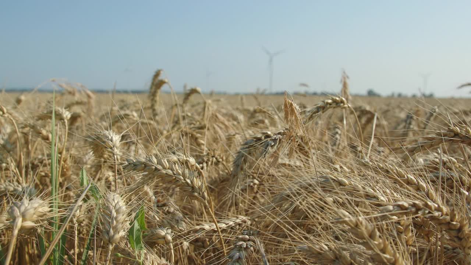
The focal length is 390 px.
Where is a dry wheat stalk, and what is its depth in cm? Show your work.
Location: (325, 107)
Opposite edges: (304, 116), (346, 99)
Apparent size = sqrt((346 - 304)^2 + (116 - 99)^2) = 45 px
True size ≈ 6.5 cm
Depth = focal length * true size / apparent size = 390 * 6.5 / 45 = 56.3 cm
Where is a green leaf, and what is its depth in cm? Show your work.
Location: (137, 230)
Opposite edges: (134, 250), (141, 205)
Apparent size = sqrt((141 - 134)^2 + (250 - 205)^2) = 46 px
True size ≈ 4.2 cm
Depth = focal length * true size / apparent size = 390 * 4.2 / 46 = 35.6 cm
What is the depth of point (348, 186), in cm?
34.9
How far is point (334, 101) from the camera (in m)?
0.568
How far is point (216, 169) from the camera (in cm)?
60.4
